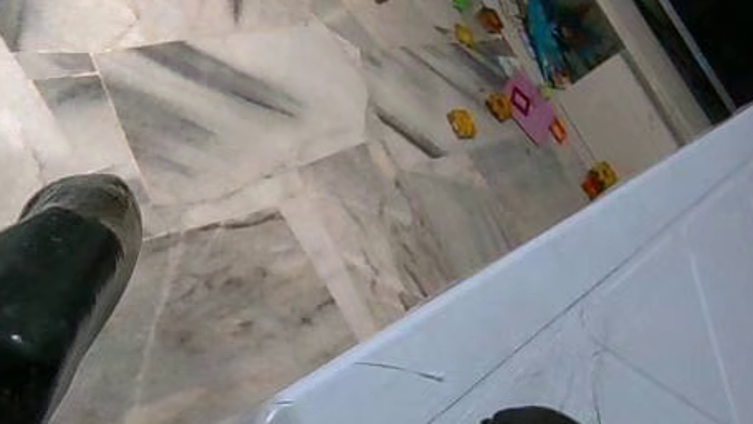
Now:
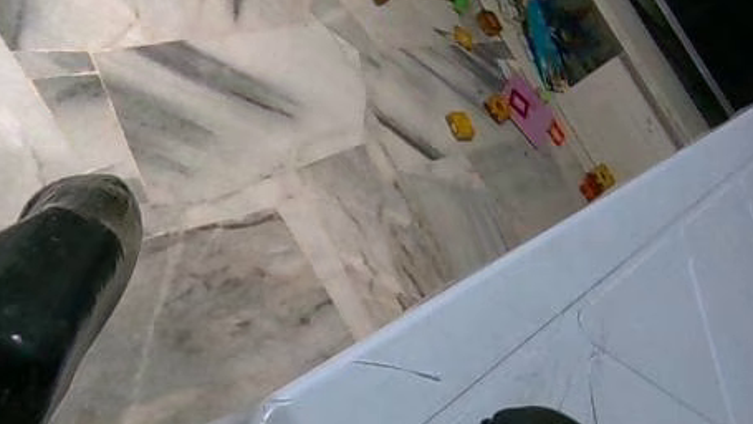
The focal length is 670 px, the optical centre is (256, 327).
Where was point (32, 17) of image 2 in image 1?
[32, 18]
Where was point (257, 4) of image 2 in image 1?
[257, 3]
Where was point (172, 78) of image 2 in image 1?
[173, 78]
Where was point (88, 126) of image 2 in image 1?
[89, 127]
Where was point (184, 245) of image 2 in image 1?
[185, 246]
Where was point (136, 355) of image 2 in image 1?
[138, 355]
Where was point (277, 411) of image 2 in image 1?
[280, 413]
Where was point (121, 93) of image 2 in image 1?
[122, 94]
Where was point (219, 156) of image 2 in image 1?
[220, 156]
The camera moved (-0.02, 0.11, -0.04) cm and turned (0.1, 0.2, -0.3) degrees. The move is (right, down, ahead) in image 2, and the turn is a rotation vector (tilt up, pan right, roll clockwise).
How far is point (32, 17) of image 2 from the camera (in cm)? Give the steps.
Same point in image 1: (32, 18)
Lens distortion: small
With the camera's turn undone = (32, 18) rotated by (-0.1, -0.2, 0.3) degrees = (31, 18)
Parallax in x = 31 - 32 = -1 px, too small to triangulate
Depth by eye ≈ 102.4 cm
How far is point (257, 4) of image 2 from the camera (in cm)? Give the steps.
Same point in image 1: (257, 3)
Lens distortion: small
With the camera's turn undone = (257, 3) rotated by (-0.1, -0.2, 0.3) degrees = (256, 4)
Parallax in x = 256 - 257 = -1 px, too small to triangulate
Depth by eye ≈ 131.6 cm
